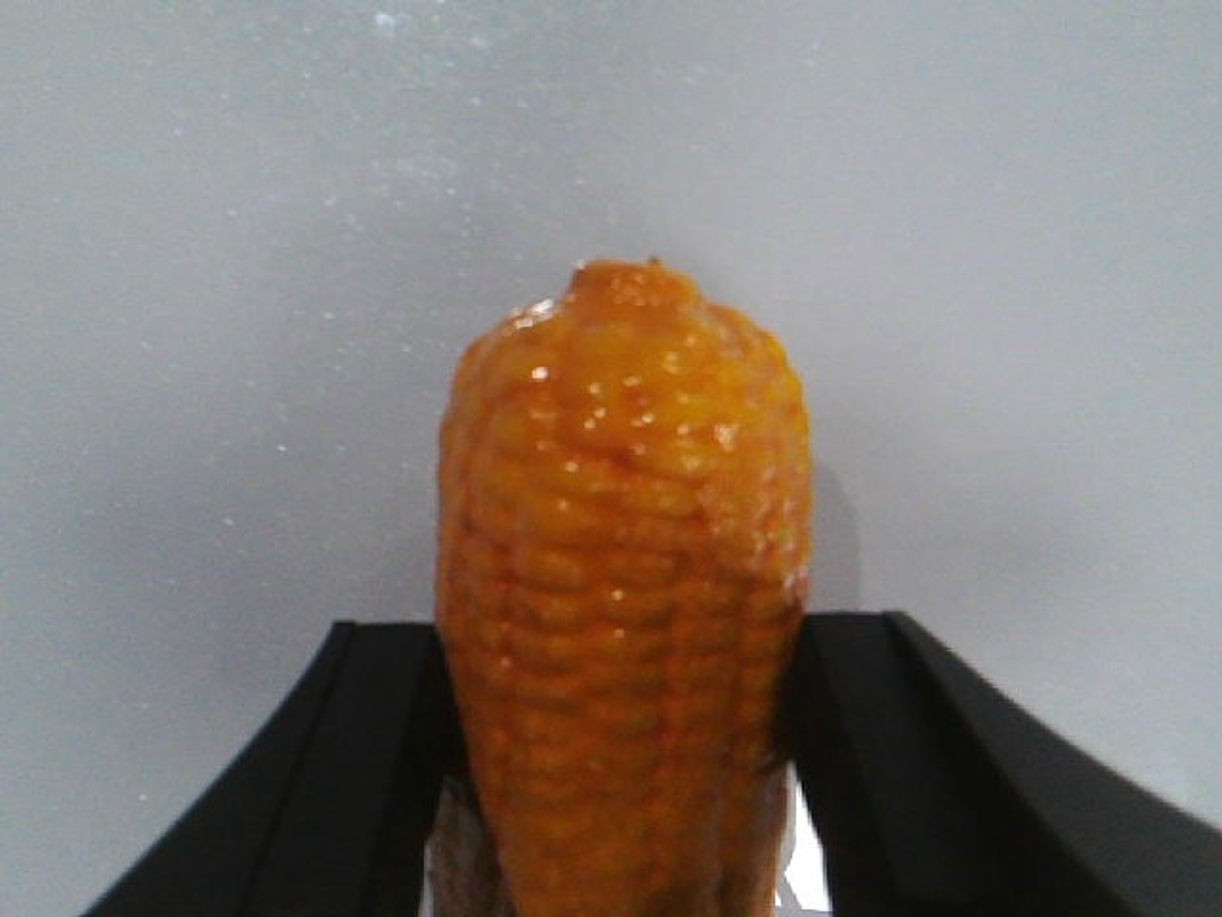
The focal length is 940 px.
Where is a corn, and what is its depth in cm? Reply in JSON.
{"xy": [625, 543], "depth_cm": 9.8}
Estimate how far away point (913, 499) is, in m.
0.148
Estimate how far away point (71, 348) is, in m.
0.157
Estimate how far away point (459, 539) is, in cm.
10.6
